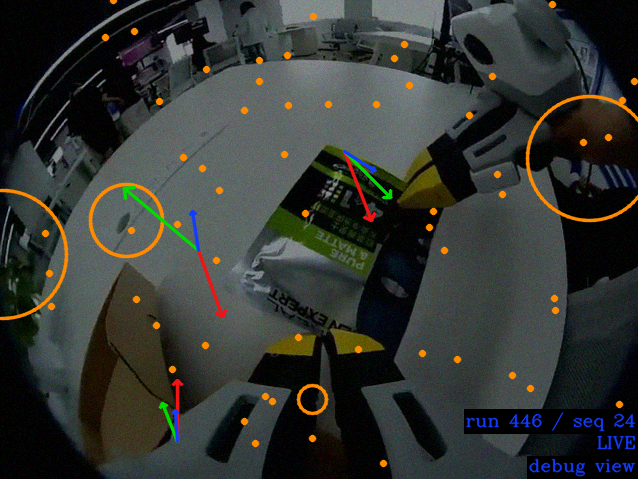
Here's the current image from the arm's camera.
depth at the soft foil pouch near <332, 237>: 5.9 inches
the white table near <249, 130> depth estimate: 11.2 inches
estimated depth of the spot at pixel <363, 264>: 5.9 inches
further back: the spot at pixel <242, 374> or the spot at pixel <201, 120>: the spot at pixel <201, 120>
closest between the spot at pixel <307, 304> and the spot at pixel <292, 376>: the spot at pixel <292, 376>
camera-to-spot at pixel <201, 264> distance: 6.9 inches
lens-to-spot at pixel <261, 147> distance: 10.0 inches
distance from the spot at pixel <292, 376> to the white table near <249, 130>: 12.9 inches
